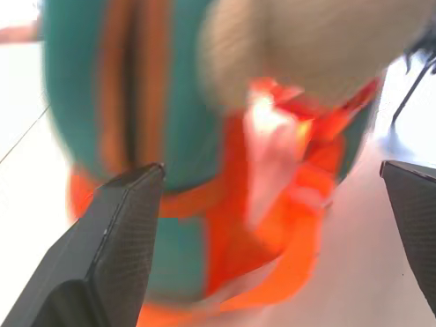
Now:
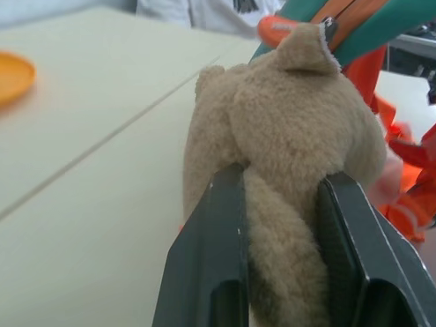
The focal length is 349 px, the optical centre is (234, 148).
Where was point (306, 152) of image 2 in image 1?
moved
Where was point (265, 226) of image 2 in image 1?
moved
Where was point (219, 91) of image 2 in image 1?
moved
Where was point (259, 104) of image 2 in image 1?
moved
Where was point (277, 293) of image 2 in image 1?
moved
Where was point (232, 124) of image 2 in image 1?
moved
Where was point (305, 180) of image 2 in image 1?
moved
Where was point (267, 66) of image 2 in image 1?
moved
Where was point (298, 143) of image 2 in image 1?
moved
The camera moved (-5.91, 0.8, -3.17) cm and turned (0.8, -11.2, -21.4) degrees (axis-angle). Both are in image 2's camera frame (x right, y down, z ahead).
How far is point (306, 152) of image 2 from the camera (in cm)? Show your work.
Match in image 1: it moved, so can't triangulate
Estimated depth ≈ 8.3 cm
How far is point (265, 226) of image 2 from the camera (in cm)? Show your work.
Match in image 1: it moved, so can't triangulate
Estimated depth ≈ 7.2 cm
